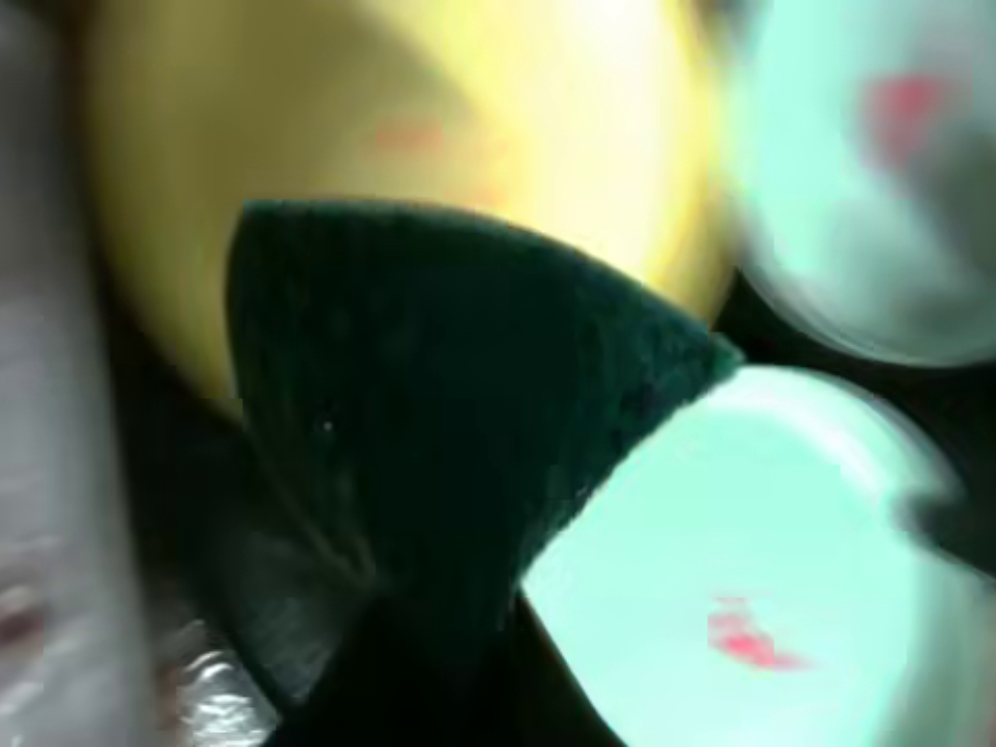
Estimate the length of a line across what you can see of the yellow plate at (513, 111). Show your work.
Physical span ≈ 18.9 cm
Opposite edges: (105, 215), (710, 157)
Span in pixels = √((710 - 105)² + (215 - 157)²) = 608 px
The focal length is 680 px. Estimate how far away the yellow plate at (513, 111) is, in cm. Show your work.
Distance = focal length · physical span / span in pixels = 680 · 18.9 / 608 = 21.1 cm
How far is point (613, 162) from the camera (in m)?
0.228
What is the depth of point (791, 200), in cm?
25.2
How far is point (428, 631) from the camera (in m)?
0.075
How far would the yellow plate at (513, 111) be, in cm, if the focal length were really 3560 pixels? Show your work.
Distance = focal length · physical span / span in pixels = 3560 · 18.9 / 608 = 110.7 cm
